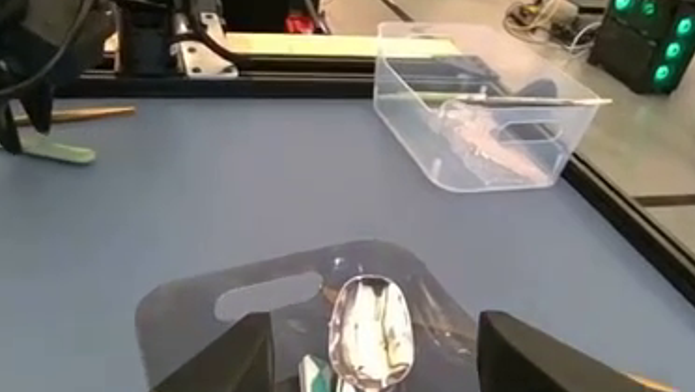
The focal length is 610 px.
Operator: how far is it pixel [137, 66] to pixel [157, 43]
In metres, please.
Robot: Around 0.029 metres, point to point.
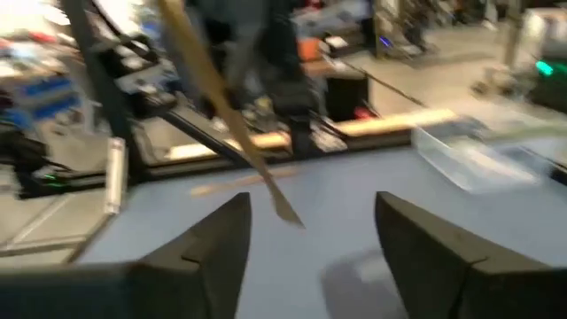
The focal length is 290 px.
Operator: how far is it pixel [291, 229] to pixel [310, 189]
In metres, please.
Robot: Around 0.107 metres, point to point.
